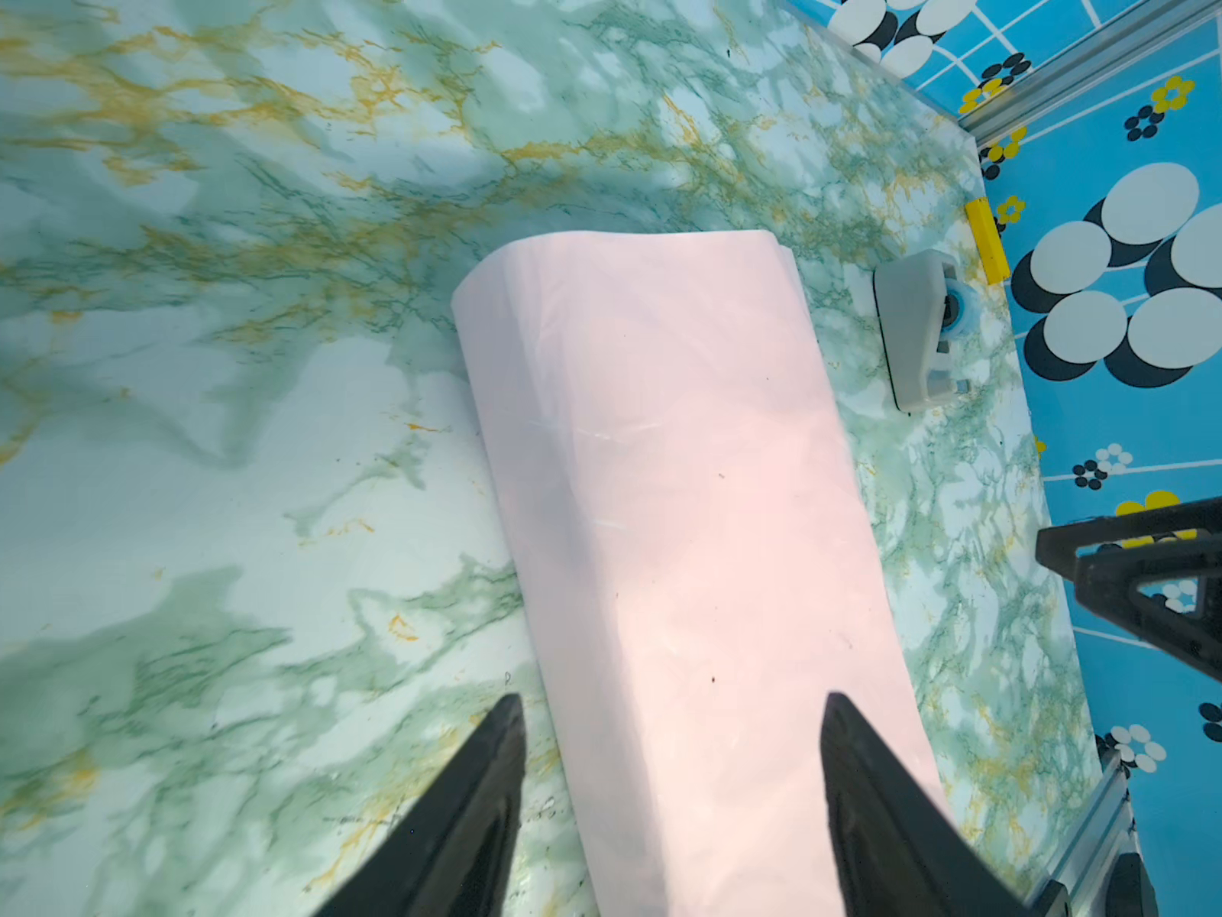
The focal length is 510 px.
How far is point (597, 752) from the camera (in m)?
0.176
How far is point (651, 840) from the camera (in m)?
0.163
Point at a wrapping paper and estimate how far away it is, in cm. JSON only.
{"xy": [687, 517], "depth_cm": 19.0}
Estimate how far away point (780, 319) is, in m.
0.235
